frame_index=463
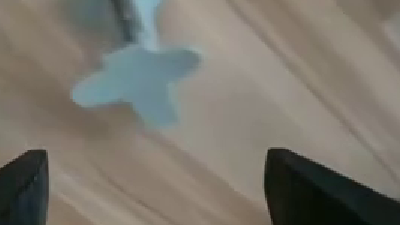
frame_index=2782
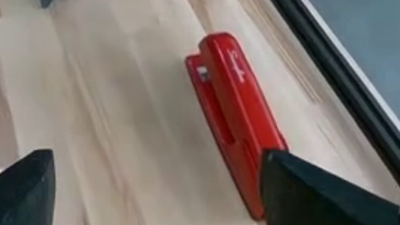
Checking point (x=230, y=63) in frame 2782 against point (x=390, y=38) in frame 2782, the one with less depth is point (x=230, y=63) in frame 2782.
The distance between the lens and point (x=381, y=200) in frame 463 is 8.5 centimetres.
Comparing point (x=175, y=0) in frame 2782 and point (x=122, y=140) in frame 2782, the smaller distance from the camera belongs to point (x=122, y=140) in frame 2782.
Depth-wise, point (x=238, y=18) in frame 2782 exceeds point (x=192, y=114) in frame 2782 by 8.5 centimetres.
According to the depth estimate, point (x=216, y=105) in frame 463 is 19.2 centimetres from the camera.
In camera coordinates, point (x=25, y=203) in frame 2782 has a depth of 7.8 centimetres.
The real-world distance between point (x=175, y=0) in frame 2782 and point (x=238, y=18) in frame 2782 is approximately 7.5 centimetres.
